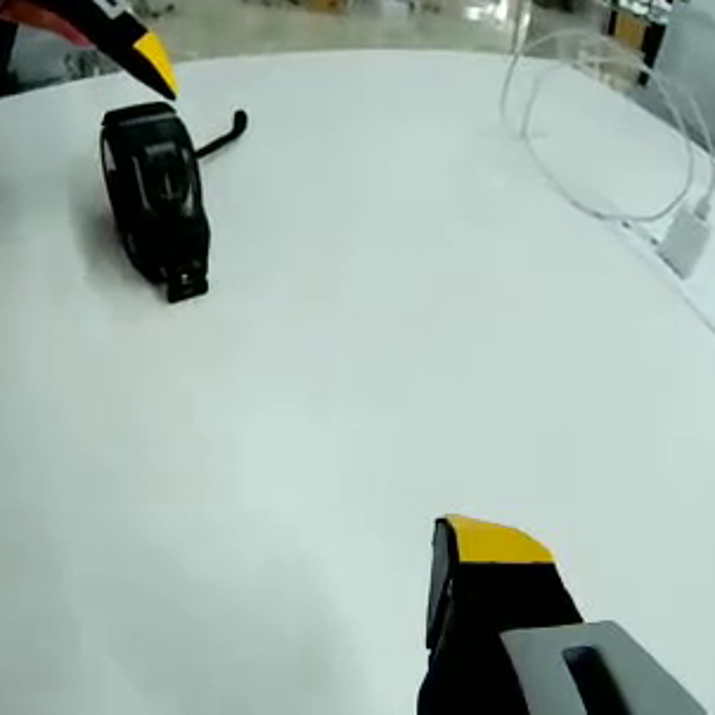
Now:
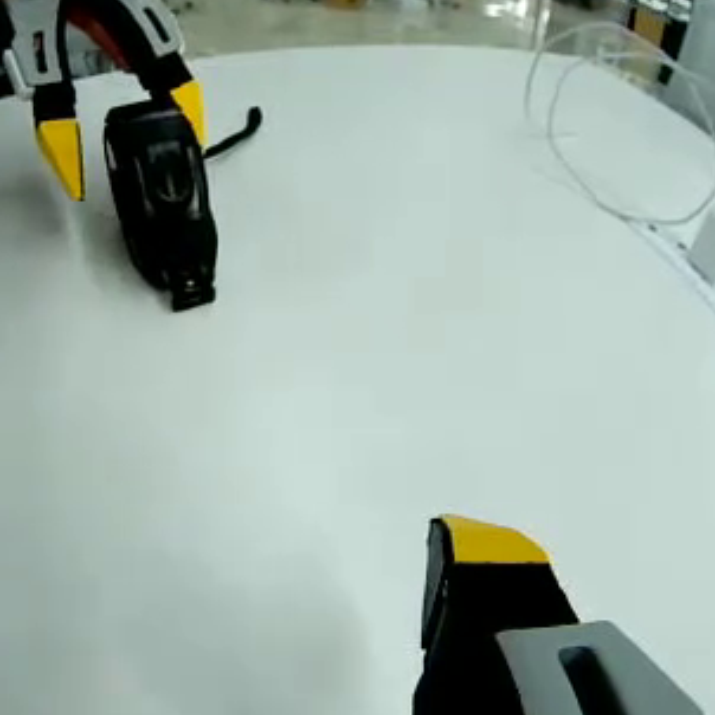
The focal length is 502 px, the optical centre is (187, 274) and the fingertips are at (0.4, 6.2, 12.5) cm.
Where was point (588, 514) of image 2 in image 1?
[570, 509]
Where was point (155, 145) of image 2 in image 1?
[152, 146]
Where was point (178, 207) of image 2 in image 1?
[174, 205]
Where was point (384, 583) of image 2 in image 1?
[376, 579]
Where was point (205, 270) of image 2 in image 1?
[198, 264]
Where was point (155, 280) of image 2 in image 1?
[151, 274]
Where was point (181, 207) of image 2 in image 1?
[176, 205]
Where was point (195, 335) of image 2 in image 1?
[187, 329]
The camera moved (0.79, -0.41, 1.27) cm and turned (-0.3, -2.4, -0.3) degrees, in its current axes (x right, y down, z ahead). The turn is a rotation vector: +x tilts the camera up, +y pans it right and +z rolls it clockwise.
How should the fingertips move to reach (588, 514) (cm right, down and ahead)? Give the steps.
In image 1: (570, 509)
Lens distortion: too large to triangulate
Estimated depth ≈ 14.4 cm
Right of the camera ≈ 17.1 cm
Down from the camera ≈ 10.3 cm
Offset = (right, down, depth) - fingertips = (17.1, 10.3, 14.4) - (0.4, 6.2, 12.5) = (16.7, 4.1, 1.9) cm
Between the fingers? no
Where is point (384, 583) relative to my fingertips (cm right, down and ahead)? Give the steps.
In image 1: (376, 579)
Lens distortion: too large to triangulate
Estimated depth ≈ 14.5 cm
Right of the camera ≈ 7.1 cm
Down from the camera ≈ 11.1 cm
Offset = (right, down, depth) - fingertips = (7.1, 11.1, 14.5) - (0.4, 6.2, 12.5) = (6.7, 4.9, 2.0) cm
Between the fingers? no
